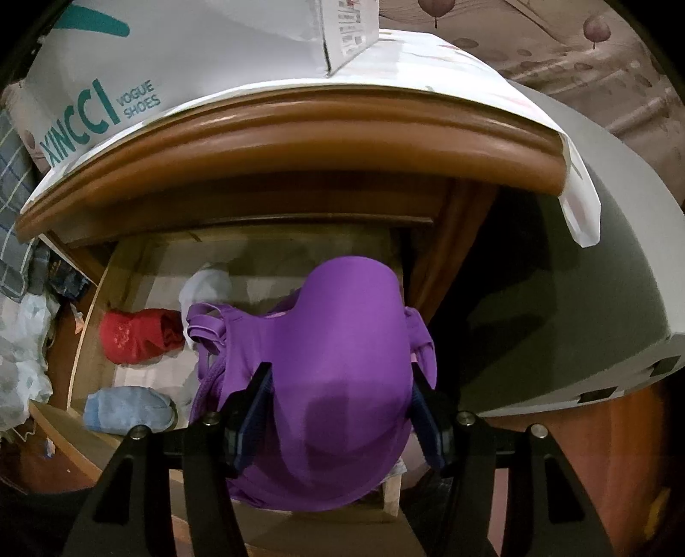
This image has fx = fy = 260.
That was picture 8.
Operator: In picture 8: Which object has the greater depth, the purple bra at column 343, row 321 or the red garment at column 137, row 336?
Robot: The red garment is the more distant one.
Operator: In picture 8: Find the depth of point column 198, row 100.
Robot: I'd estimate 7.1 centimetres.
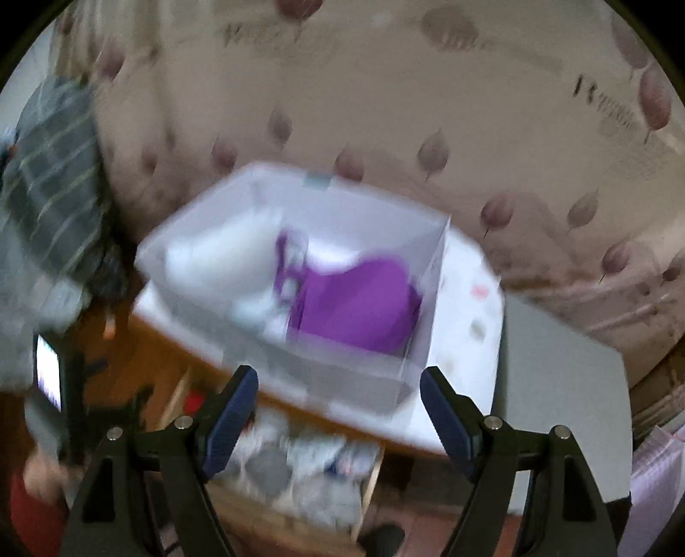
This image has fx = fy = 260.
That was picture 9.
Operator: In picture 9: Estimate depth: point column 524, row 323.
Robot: The depth is 39.7 centimetres.
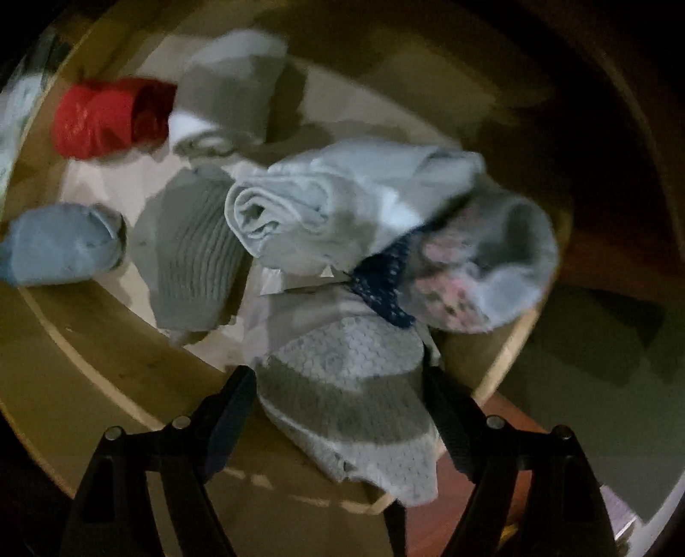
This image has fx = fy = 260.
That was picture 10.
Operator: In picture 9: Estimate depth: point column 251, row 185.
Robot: The camera is 35.4 centimetres from point column 251, row 185.
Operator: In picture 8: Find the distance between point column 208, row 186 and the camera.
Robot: Maybe 12.4 centimetres.
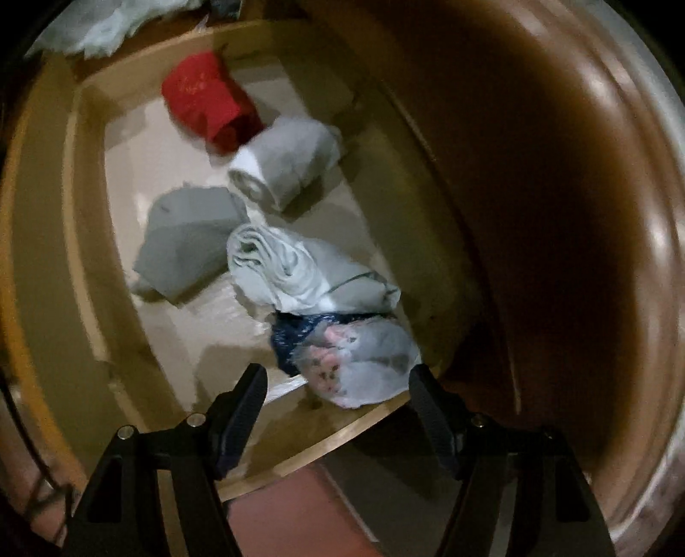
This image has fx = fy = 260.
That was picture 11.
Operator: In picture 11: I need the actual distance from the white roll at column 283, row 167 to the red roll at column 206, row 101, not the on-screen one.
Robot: ~9.2 centimetres
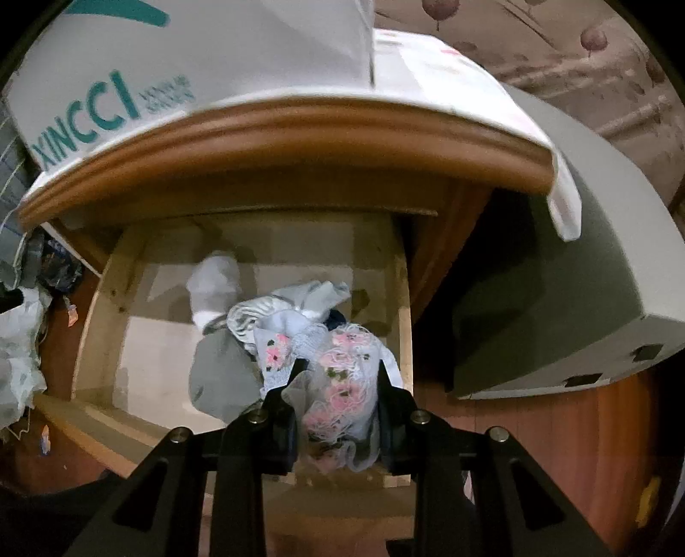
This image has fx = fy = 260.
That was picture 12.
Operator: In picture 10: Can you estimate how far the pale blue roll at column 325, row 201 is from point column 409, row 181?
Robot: Approximately 3.1 centimetres.
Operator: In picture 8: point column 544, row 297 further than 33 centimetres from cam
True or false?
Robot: false
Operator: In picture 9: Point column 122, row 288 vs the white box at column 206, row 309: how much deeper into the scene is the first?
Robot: Estimated 59.9 centimetres.
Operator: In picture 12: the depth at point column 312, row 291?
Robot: Estimated at 22.0 centimetres.
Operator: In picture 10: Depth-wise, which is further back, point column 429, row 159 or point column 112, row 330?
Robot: Point column 112, row 330.
